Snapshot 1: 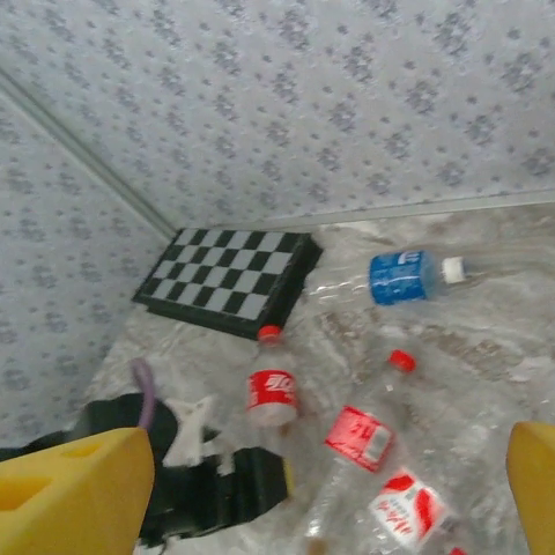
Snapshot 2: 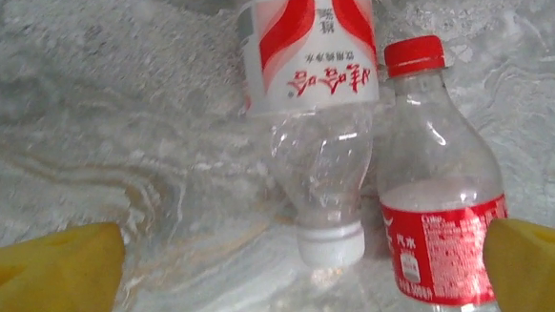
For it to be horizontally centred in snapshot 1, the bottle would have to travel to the left.
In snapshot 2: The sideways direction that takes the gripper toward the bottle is right.
